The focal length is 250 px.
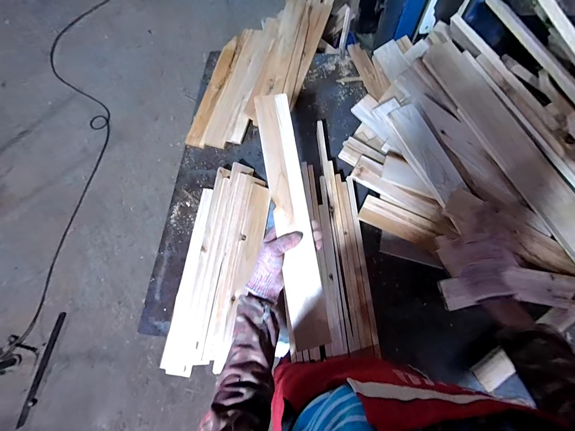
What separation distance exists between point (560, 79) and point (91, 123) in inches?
84.99

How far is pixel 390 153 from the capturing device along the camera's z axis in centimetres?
71.5

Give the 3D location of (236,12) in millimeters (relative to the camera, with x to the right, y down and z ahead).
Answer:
(-356, -1428, 1784)

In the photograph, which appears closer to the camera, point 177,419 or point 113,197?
point 177,419

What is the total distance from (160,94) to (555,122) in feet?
6.147

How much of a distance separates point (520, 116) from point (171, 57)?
1.980 m

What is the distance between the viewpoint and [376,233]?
71.1 cm

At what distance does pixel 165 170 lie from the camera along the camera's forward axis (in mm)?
1549

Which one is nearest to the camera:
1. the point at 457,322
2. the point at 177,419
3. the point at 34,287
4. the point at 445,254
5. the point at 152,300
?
the point at 445,254

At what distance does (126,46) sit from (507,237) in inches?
96.84

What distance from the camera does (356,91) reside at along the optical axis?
0.854 metres

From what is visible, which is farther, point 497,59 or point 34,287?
point 34,287

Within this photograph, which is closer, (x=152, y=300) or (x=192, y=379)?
(x=152, y=300)

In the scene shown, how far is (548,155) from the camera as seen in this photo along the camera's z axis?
22.09 inches

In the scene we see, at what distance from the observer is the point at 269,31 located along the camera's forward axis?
35.23 inches

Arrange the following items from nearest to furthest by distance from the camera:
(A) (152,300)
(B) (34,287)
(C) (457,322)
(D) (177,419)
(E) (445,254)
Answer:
(E) (445,254) → (C) (457,322) → (A) (152,300) → (D) (177,419) → (B) (34,287)

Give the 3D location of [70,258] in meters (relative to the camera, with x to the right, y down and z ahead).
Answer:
(-1.261, 0.251, 1.472)

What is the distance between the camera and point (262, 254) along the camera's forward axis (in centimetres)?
46.0

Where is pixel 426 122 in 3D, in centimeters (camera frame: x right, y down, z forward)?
(33.9, -22.8, 62.0)

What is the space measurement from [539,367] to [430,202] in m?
0.358

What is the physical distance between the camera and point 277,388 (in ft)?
1.695

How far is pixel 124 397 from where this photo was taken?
1257mm

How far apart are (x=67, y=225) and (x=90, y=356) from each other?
0.756 meters
